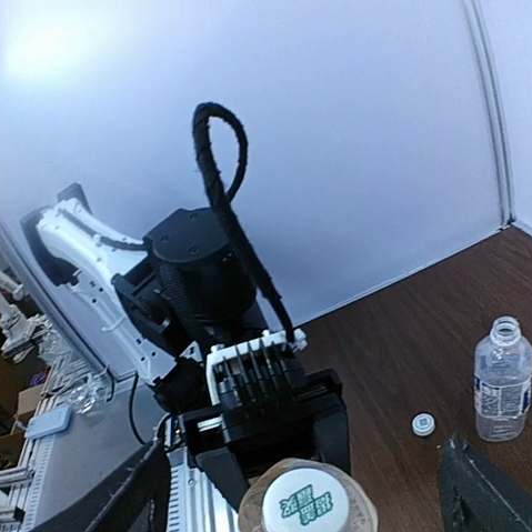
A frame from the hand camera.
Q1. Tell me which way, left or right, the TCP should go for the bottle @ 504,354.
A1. Going by the photo, right.

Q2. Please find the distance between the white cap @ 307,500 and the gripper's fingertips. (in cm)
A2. I estimate 2.7 cm.

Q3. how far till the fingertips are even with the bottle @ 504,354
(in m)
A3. Around 0.205 m forward.

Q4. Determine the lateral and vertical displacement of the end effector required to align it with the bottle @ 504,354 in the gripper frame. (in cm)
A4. Go 20.4 cm right and 12.9 cm down.

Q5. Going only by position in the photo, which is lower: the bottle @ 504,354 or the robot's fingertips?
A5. The robot's fingertips are lower in the photo.

